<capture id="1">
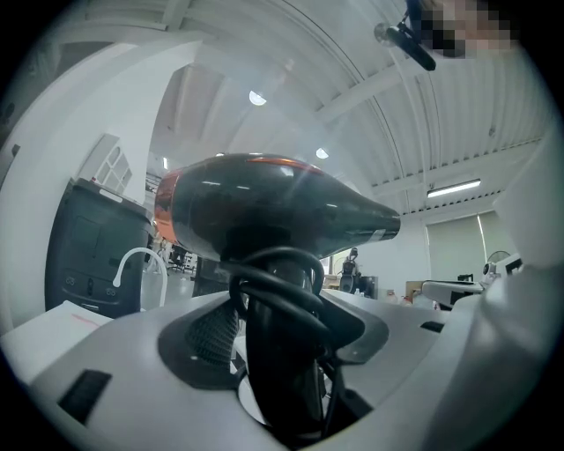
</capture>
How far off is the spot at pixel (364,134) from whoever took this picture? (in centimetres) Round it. ~139cm
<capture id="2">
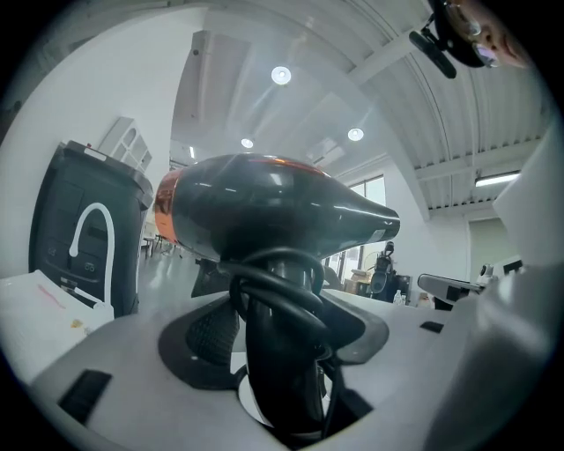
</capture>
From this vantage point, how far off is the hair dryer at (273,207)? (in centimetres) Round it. ~8cm
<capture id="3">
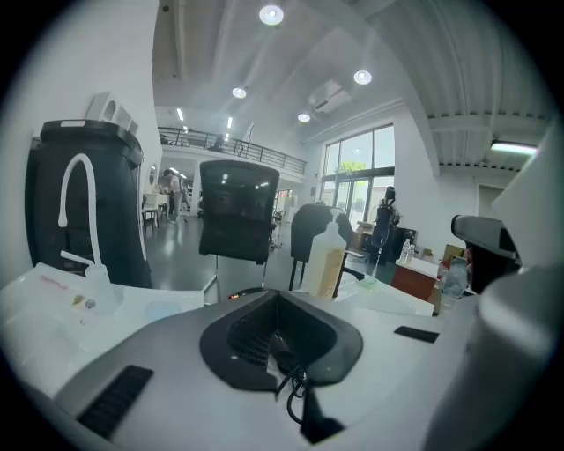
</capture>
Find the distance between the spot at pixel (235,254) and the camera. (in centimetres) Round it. ~84cm
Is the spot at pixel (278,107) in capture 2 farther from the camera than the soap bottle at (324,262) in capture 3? yes
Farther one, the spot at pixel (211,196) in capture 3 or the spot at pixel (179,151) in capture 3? the spot at pixel (179,151) in capture 3
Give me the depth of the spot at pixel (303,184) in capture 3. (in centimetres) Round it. ~712cm
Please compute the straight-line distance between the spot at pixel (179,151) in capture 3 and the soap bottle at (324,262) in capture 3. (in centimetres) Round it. ~612cm
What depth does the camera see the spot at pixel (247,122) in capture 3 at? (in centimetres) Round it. ~501cm
